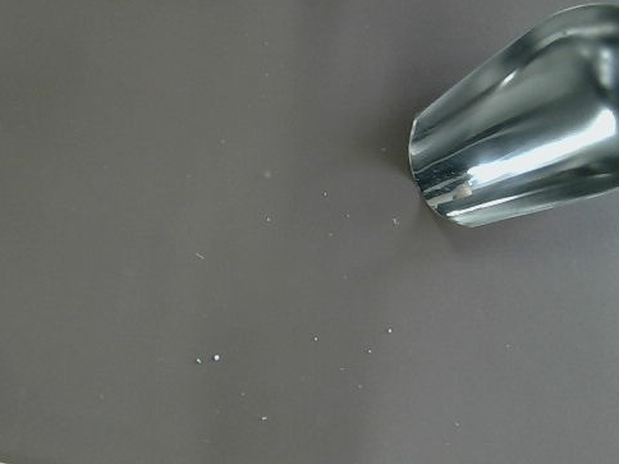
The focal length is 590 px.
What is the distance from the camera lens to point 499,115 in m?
0.324

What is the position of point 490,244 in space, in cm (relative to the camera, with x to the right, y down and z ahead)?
(10.3, 0.7, 33.4)

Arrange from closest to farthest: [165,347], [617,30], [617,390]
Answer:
[617,30], [617,390], [165,347]

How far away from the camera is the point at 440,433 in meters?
0.329

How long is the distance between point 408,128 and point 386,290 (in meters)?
0.096

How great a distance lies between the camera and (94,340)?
36.3 cm

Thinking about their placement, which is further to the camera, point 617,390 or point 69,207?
point 69,207

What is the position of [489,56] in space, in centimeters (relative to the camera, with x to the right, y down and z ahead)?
(10.6, -10.4, 34.4)

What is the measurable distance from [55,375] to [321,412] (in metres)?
0.163

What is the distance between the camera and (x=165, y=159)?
1.204 feet

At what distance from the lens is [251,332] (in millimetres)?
349

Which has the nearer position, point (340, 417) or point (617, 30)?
point (617, 30)

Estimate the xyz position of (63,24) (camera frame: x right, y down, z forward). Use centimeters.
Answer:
(-16.2, -13.6, 38.6)

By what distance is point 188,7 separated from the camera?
14.76 inches

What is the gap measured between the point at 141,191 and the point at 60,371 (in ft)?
0.390

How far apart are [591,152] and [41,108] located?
333 mm

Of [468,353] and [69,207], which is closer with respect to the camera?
[468,353]

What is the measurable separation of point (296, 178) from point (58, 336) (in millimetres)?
174

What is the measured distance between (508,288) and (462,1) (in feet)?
0.566

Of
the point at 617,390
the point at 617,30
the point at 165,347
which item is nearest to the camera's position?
the point at 617,30

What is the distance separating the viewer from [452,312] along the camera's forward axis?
33.4 centimetres

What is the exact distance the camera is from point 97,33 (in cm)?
38.2

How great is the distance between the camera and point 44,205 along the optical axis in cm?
37.6
